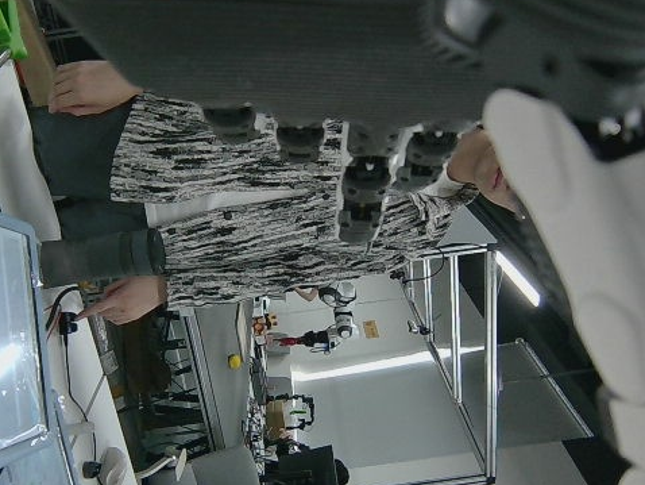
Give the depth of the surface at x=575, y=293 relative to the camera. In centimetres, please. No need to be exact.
9 centimetres.
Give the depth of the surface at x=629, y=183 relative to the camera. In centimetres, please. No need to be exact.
8 centimetres.
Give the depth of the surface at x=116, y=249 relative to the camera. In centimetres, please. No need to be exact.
99 centimetres.
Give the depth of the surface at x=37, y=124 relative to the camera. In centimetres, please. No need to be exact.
115 centimetres.
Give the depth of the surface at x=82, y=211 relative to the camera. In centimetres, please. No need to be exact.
123 centimetres.
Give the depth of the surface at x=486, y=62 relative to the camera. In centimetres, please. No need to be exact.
8 centimetres.
